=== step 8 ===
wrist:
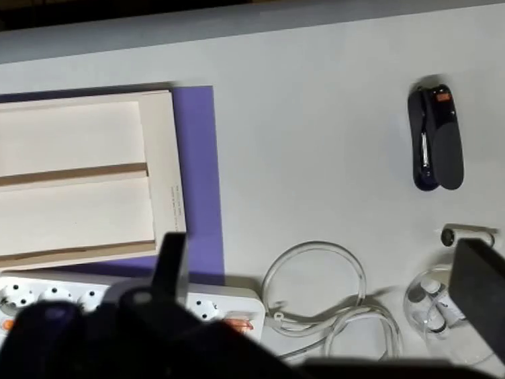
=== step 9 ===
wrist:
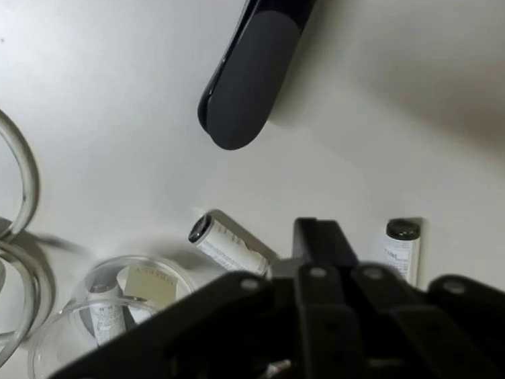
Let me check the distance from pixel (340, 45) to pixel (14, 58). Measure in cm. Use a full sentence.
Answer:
Measured point to point, pixel (340, 45) and pixel (14, 58) are 21.4 cm apart.
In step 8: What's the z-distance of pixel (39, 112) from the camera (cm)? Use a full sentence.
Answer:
Pixel (39, 112) is at a depth of 54.2 cm.
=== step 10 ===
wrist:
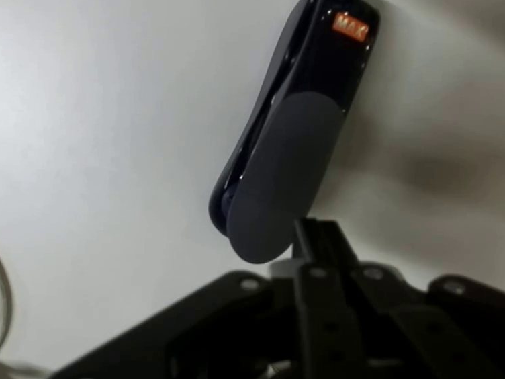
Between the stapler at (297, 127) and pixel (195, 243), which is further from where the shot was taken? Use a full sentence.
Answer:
Out of pixel (195, 243) and the stapler at (297, 127), the one further from the camera is pixel (195, 243).
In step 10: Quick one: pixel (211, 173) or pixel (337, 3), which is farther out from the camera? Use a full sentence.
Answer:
Between pixel (337, 3) and pixel (211, 173), the greater distance from the camera belongs to pixel (211, 173).
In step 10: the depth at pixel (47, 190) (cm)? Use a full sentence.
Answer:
As far as I can tell, pixel (47, 190) is 26.3 cm from the camera.
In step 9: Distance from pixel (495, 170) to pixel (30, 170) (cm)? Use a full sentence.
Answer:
From pixel (30, 170) to pixel (495, 170) it is 33.9 cm.
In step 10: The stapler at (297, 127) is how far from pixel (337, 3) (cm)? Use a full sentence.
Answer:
Pixel (337, 3) and the stapler at (297, 127) sit about 5.4 cm from each other.
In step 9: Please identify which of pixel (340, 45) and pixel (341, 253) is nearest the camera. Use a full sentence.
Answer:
Of pixel (341, 253) and pixel (340, 45), the one nearer the lens is pixel (341, 253).
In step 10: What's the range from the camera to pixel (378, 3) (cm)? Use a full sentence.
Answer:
Seen from the camera, pixel (378, 3) lies at a depth of 25.7 cm.
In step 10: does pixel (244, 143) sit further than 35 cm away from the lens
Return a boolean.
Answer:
False
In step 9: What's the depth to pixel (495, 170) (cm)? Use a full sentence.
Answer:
Pixel (495, 170) is at a depth of 37.5 cm.
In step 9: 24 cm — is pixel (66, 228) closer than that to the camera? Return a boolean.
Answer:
False
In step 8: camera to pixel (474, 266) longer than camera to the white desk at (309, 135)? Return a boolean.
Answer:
False
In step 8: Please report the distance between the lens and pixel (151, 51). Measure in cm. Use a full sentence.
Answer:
Pixel (151, 51) is at a depth of 56.0 cm.
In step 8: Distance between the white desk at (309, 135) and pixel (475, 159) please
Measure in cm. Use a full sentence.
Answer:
The real-world distance between the white desk at (309, 135) and pixel (475, 159) is approximately 23.4 cm.
